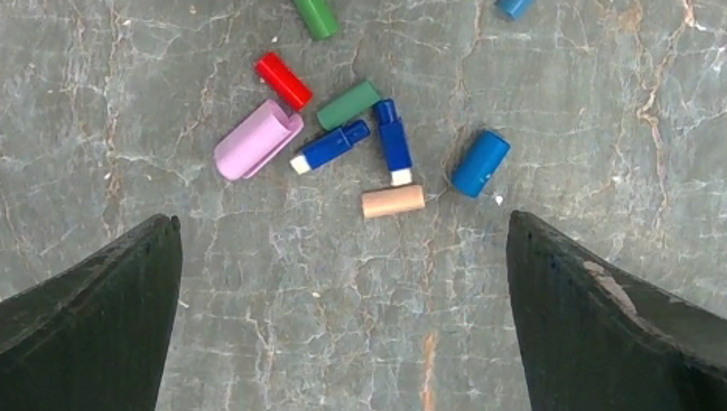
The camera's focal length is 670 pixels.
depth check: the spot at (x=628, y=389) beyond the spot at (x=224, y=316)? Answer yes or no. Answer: No
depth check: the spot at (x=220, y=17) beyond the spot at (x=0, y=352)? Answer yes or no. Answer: Yes
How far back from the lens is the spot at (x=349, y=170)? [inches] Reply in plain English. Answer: Close to 13.3 in.
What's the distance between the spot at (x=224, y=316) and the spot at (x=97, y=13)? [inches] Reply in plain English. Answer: Estimated: 6.7 in.
